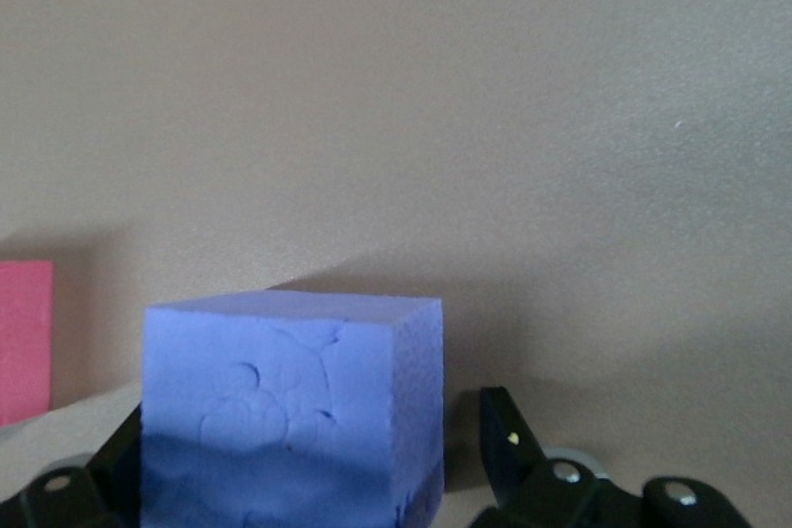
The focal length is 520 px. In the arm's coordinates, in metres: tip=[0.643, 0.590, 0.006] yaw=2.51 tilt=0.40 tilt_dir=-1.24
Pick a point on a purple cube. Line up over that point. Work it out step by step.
Purple cube: pixel (295, 406)
Where the gripper would land: (329, 396)
Error right in the picture ~ 0.015 m (measured in the arm's xy plane; from this camera angle, the point appears left of the landing spot)
Error up in the picture ~ 0.012 m
Picture right, in the arm's axes = (cos(yaw), sin(yaw)) = (cos(2.51), sin(2.51)) = (-0.807, 0.590)
Picture up, in the arm's axes = (-sin(yaw), cos(yaw)) = (-0.590, -0.807)
Move = error right * picture right + error up * picture up = 0.015 * (-0.807, 0.590) + 0.012 * (-0.590, -0.807) = (-0.019, -0.001) m
Target = tip + move = (0.643, 0.590) + (-0.019, -0.001) = (0.624, 0.589) m
Length of the move = sqrt((-0.019)**2 + (-0.001)**2) = 0.019 m
Lined up before moving (within 0.02 m)? 0.019 < 0.02, so yes
